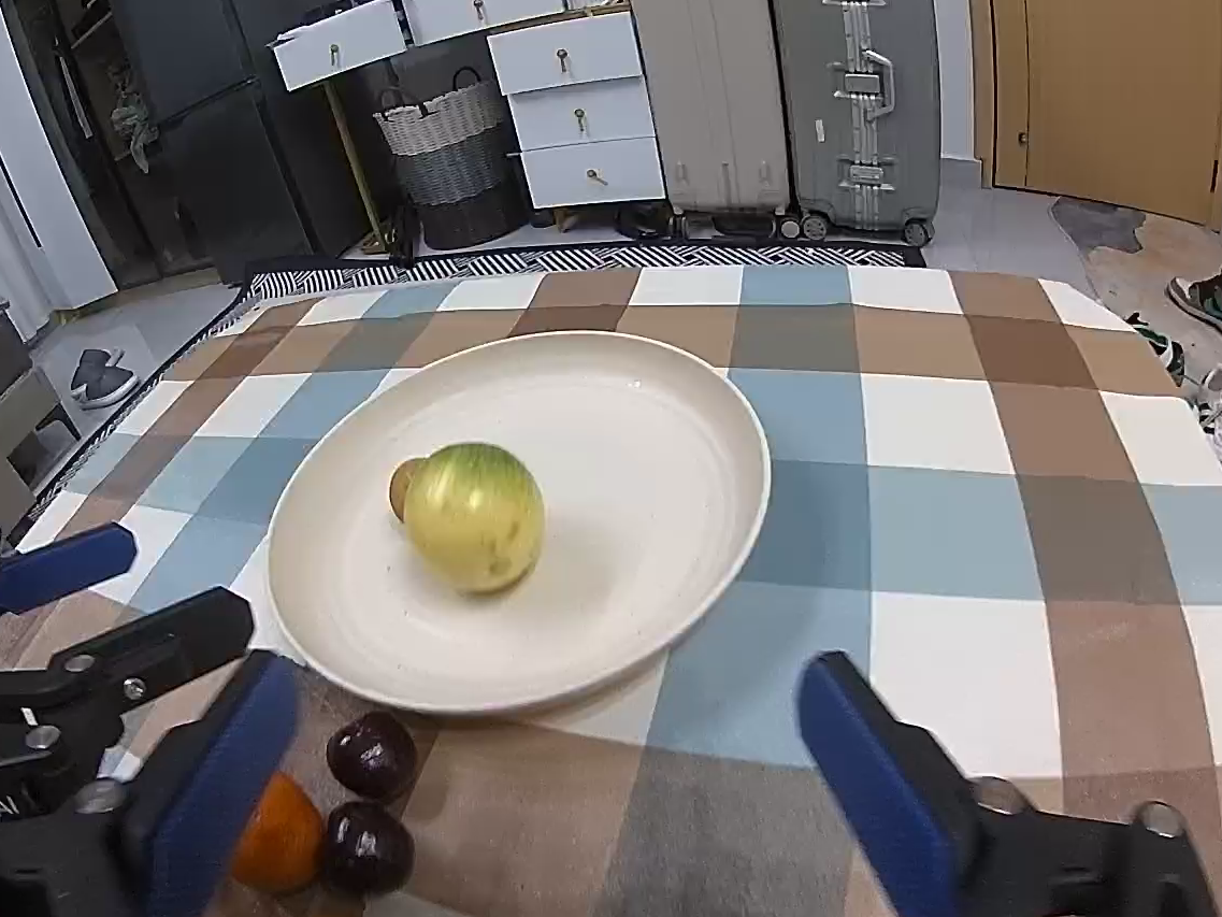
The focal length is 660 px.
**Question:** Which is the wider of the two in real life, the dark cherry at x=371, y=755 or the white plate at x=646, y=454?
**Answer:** the white plate

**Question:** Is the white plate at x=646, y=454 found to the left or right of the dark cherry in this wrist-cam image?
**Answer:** right

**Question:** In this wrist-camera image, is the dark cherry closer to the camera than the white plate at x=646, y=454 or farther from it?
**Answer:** closer

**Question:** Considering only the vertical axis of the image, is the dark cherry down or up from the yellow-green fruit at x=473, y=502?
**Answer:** down

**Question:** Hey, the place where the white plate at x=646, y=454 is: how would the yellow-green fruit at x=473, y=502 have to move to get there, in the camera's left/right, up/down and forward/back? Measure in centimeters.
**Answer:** right 7.1cm; up 2.0cm; forward 5.6cm

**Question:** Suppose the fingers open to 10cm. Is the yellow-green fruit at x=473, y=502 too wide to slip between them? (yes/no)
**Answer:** no

